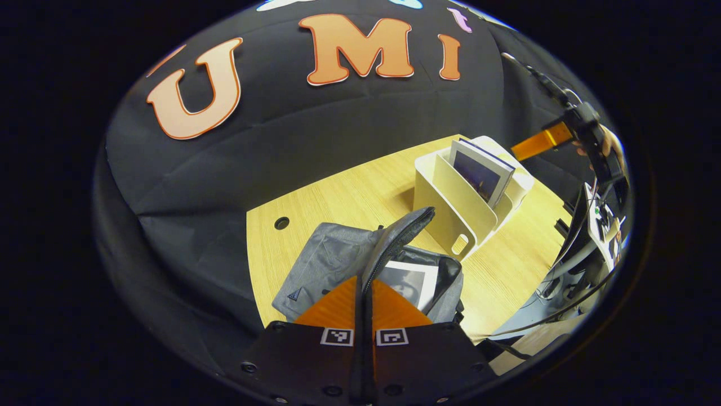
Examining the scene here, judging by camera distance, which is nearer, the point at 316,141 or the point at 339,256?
the point at 339,256

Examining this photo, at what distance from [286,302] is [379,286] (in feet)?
1.164

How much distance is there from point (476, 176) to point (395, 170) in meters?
0.361

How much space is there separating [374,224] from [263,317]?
454mm

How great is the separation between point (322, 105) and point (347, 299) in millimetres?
551

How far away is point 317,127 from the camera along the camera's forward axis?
512 mm

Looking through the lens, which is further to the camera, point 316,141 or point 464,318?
point 316,141

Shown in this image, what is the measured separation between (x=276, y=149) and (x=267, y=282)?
1.508ft

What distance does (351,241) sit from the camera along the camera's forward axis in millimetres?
461

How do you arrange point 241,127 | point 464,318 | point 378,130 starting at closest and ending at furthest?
point 464,318 < point 241,127 < point 378,130

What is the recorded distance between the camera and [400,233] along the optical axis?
0.506ft

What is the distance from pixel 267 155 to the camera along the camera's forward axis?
19.85 inches

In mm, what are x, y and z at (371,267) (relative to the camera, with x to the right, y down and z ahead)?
(10, 55, 137)

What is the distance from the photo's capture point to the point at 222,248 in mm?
652

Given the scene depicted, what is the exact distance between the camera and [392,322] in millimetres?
79

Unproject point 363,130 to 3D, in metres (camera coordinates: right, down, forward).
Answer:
(0.015, -0.314, 0.598)

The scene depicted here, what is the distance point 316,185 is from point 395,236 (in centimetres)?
59.1

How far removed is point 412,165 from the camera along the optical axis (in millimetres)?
701

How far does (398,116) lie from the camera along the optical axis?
24.01 inches

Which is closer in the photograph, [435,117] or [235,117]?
[235,117]

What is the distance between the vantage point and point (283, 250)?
0.507 metres

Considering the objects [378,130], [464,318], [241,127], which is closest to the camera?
[464,318]

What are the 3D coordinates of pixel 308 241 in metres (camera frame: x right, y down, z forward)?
(-0.139, 0.109, 0.478)
